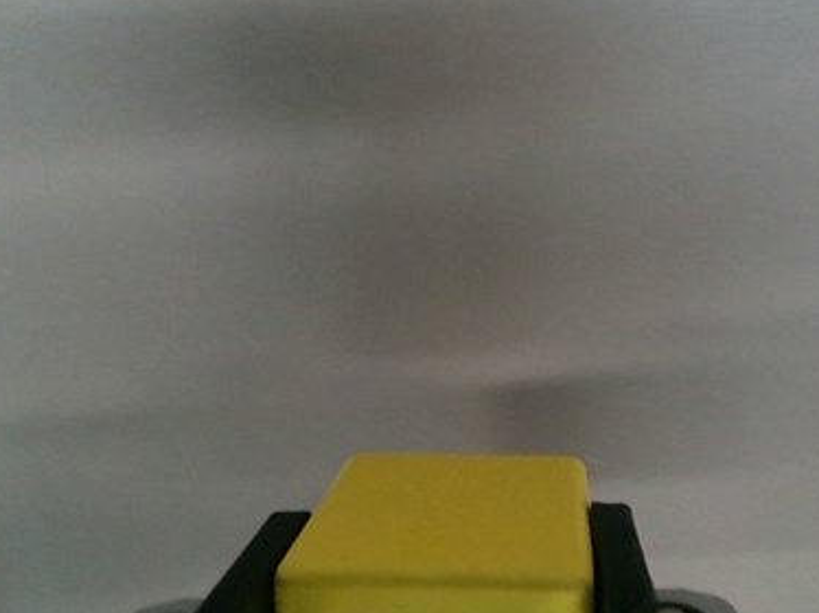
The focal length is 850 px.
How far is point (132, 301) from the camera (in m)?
0.203
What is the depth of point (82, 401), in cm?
21.2
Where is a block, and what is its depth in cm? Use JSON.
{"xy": [436, 585], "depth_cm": 12.6}
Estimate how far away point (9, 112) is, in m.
0.192
